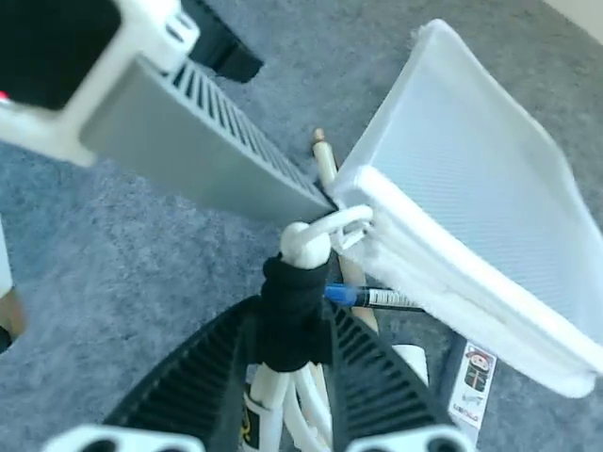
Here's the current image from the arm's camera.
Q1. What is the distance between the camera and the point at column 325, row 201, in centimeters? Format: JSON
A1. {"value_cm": 13.0}

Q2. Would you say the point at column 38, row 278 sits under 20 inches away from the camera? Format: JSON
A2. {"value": true}

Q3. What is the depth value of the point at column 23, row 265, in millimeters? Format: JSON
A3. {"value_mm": 199}

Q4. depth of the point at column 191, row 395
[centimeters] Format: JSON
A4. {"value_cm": 8.6}

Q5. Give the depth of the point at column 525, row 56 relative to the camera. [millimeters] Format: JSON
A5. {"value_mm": 377}

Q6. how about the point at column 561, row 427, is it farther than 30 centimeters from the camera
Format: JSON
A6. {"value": false}

